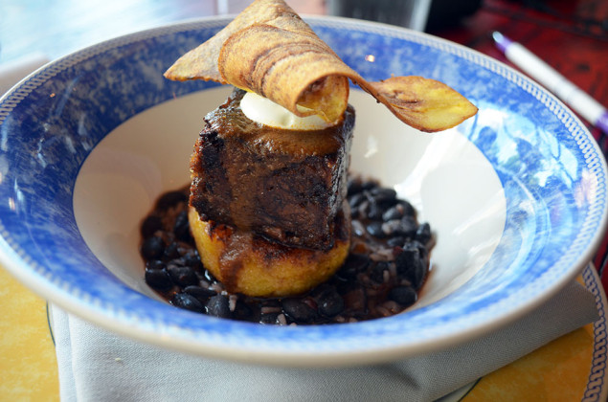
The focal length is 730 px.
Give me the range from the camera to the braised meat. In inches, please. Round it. 12 in
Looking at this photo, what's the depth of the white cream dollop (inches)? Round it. 12 in
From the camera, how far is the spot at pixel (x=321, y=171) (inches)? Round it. 11 in
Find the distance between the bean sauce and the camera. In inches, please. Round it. 12 in
